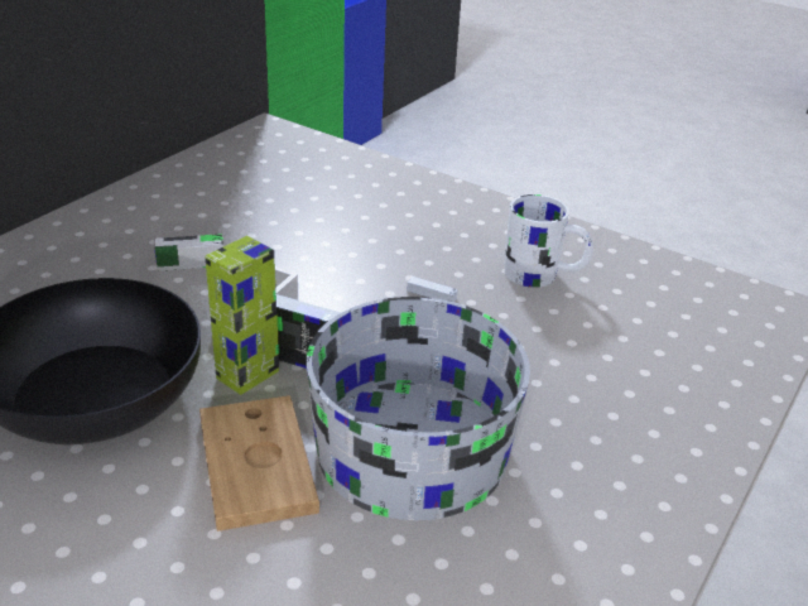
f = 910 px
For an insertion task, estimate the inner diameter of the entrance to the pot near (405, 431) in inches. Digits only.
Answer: 8
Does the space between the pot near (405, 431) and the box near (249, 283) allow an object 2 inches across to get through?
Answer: yes
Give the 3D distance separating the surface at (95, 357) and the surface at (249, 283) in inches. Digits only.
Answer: 8
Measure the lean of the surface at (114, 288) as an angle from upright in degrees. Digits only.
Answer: 6
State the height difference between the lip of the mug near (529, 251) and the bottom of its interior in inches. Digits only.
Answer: 4
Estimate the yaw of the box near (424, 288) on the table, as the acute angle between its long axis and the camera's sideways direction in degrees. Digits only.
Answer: 25
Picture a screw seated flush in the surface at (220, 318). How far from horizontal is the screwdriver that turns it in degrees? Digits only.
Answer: 0
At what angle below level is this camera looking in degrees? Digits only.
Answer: 35
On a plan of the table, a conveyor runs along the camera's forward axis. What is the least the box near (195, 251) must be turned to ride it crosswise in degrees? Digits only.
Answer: 12
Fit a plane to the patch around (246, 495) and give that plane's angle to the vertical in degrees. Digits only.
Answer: 90
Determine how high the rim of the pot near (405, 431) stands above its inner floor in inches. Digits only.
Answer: 4
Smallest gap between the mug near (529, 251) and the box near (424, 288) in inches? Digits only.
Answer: 3
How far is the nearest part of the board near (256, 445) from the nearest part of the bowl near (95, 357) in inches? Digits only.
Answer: 1
